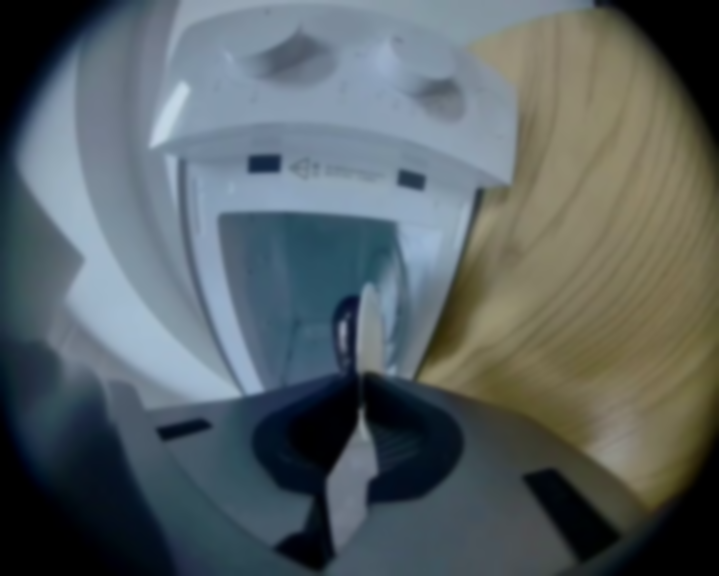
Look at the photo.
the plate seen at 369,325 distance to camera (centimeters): 12.3
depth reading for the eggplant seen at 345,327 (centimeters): 13.6
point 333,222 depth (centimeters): 34.6
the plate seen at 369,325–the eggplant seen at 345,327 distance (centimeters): 2.4
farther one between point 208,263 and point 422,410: point 208,263
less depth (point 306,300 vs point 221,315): point 221,315
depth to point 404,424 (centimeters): 6.9
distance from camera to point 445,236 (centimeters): 14.2
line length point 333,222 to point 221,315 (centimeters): 28.3
